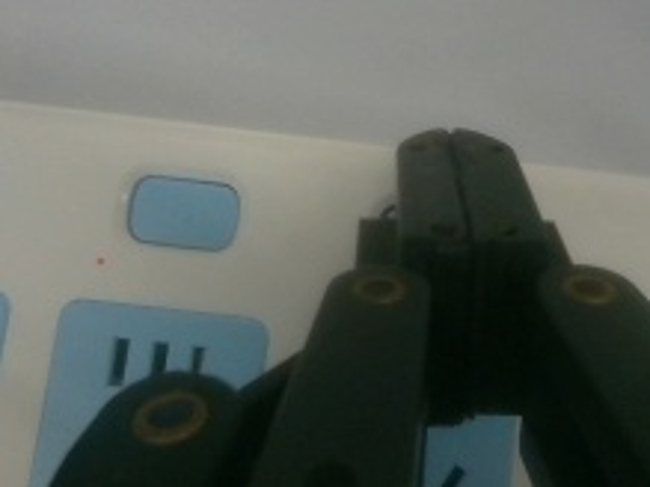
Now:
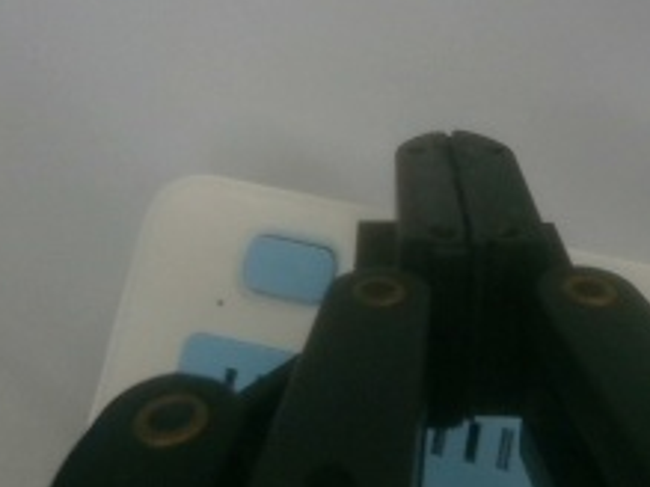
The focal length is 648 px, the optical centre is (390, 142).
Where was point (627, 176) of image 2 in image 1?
[389, 57]
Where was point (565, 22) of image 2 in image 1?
out of view
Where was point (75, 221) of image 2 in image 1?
out of view
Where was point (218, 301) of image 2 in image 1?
out of view
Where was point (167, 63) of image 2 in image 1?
out of view
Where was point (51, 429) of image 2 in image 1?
out of view
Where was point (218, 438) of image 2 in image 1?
on the gripper
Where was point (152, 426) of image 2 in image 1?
on the gripper
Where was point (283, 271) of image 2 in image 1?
out of view
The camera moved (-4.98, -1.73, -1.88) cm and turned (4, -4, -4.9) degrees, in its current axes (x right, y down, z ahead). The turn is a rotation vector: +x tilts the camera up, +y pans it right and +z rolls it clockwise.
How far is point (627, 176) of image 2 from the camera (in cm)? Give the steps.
Same point in image 1: (389, 57)
Lens distortion: small
Without the rotation = (389, 57) rotated by (-4, 4, 4.9) degrees = (439, 105)
Shift in x = 439 - 627 = -188 px
Pixels from centre = 439 - 390 = 49 px
Depth = (focal length · move right - pixels from centre · move ahead) / shift = (648 · (-4.98) - 49 · (-1.88)) / (-188) = (-3227.04 - (-92.12)) / (-188) = -3134.92 / (-188) = 16.7 cm
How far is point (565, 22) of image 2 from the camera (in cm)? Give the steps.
Same point in image 1: out of view, so can't triangulate
Depth ≈ 17.4 cm
